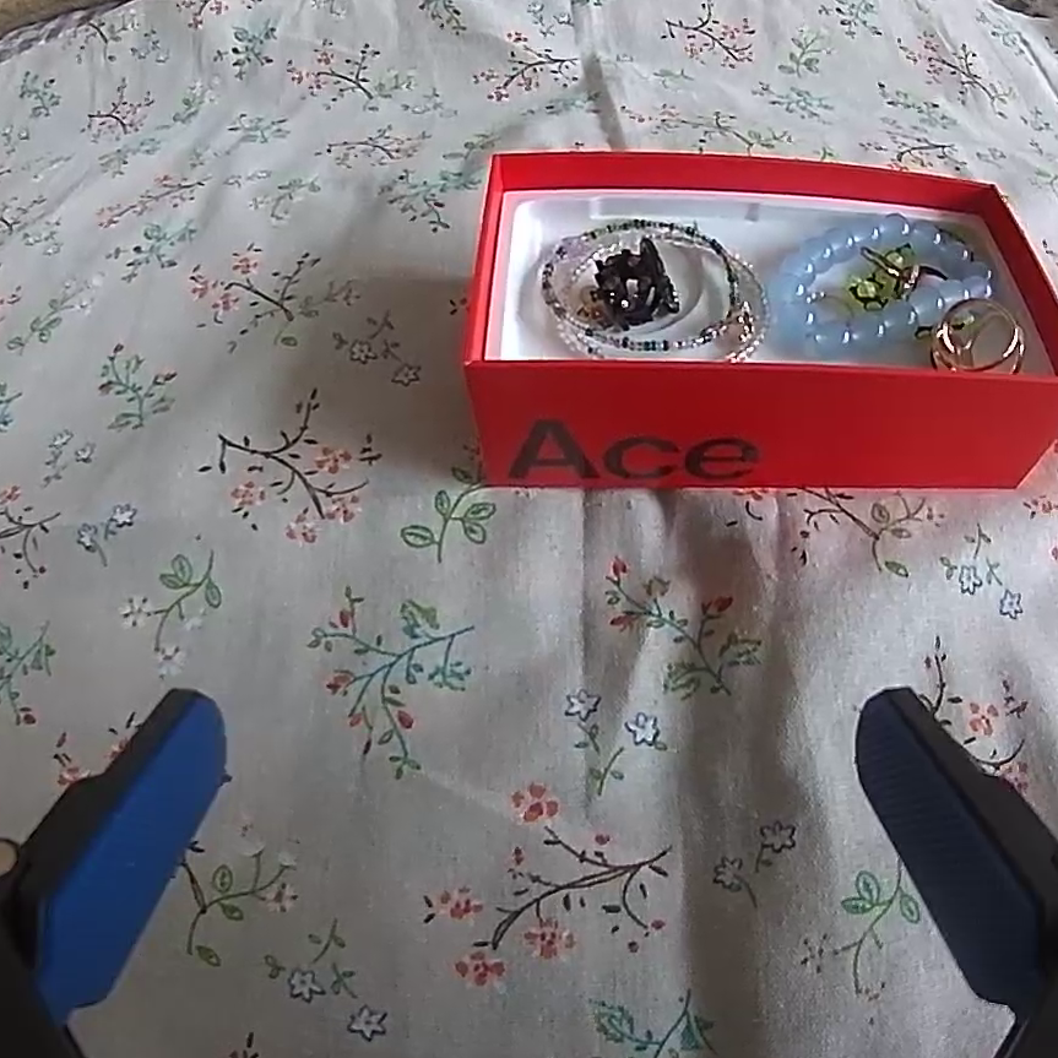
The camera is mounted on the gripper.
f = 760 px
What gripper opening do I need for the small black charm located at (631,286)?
2 cm.
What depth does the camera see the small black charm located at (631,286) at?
21 cm.
